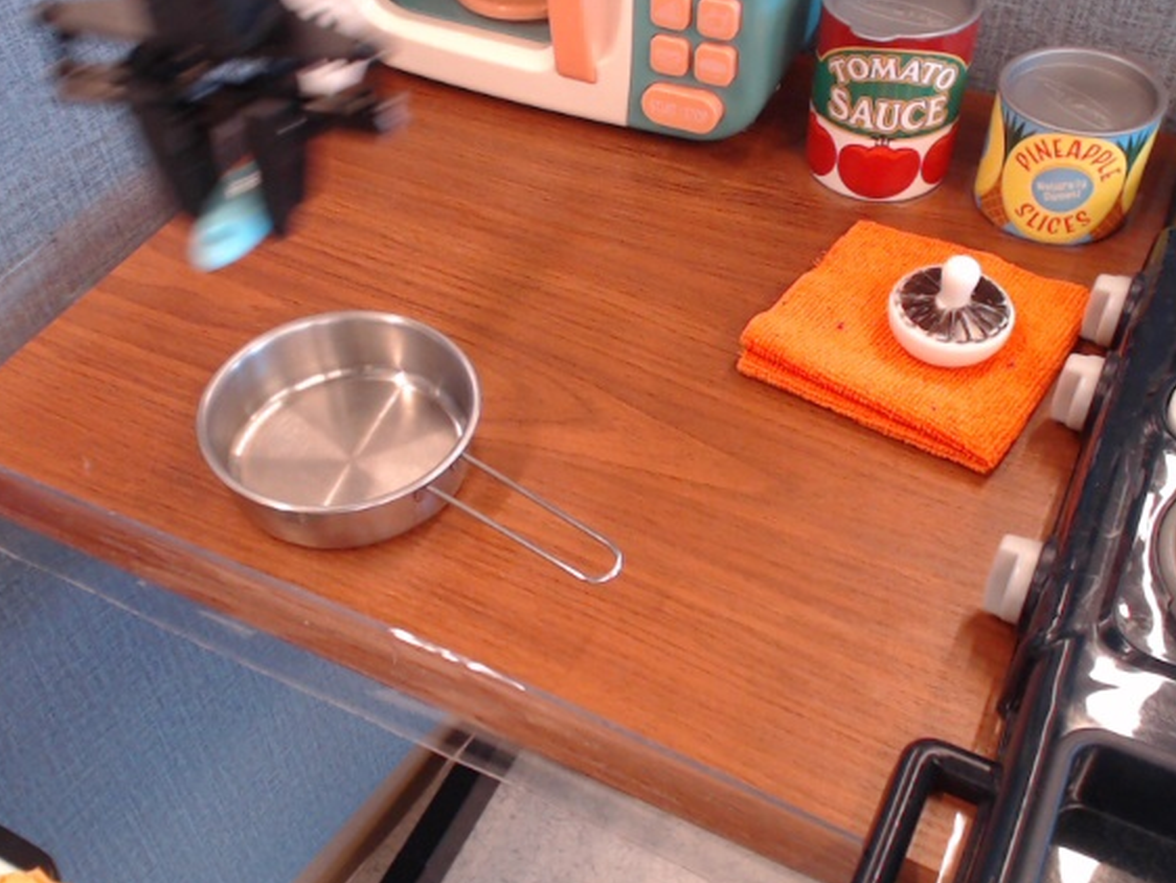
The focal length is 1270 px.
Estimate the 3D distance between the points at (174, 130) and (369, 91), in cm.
6.0
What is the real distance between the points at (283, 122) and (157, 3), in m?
0.046
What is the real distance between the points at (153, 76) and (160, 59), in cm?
0.5
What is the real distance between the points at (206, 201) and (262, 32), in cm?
6.6
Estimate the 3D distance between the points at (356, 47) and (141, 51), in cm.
6.8
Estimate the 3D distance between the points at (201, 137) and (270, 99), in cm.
4.1
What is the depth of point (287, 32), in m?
0.368
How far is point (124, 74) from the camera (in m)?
0.381
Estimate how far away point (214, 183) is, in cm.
41.3
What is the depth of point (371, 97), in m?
0.374
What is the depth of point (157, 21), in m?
0.356
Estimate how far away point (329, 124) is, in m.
0.380
